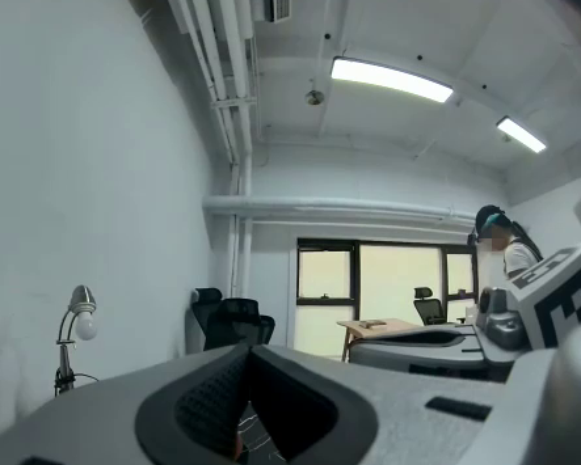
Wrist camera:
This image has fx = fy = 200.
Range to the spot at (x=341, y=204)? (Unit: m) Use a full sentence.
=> Looking through the camera, the spot at (x=341, y=204) is about 2.36 m away.
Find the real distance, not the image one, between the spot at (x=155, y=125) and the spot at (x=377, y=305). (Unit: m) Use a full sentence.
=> In the real scene, the spot at (x=155, y=125) and the spot at (x=377, y=305) are separated by 3.42 m, point to point.
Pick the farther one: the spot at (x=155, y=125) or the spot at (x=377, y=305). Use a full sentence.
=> Depth comparison of the spot at (x=155, y=125) and the spot at (x=377, y=305): the farther is the spot at (x=377, y=305).
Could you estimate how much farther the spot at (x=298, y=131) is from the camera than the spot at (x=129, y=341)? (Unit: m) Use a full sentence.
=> With the spot at (x=129, y=341) set to zero depth, the spot at (x=298, y=131) sits at 2.12 m.
